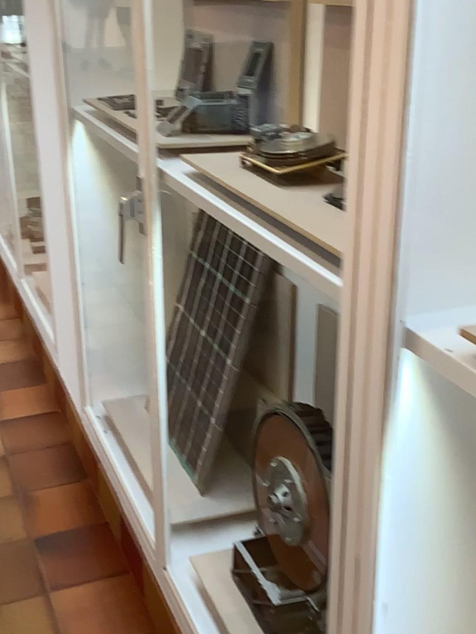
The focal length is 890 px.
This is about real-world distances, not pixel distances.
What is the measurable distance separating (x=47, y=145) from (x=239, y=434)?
1.13m

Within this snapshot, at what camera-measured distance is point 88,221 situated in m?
2.70

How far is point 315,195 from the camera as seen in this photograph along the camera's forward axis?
1.41 metres

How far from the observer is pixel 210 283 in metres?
2.42

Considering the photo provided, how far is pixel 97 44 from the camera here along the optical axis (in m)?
2.61

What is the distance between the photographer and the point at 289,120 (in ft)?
6.26

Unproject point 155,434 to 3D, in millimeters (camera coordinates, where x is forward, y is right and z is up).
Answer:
(2568, -237, -337)

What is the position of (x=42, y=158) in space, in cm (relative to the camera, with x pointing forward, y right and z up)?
(290, -64, 52)

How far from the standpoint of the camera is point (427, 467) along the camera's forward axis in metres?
1.11

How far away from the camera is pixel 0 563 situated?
244 cm

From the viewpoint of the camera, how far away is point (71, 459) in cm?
295

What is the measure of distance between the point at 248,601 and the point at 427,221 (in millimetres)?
1254

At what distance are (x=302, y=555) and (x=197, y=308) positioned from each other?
0.86 m

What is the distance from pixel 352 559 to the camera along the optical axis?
1.11 m

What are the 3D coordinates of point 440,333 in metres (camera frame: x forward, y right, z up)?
(1.01, 0.23, -0.02)
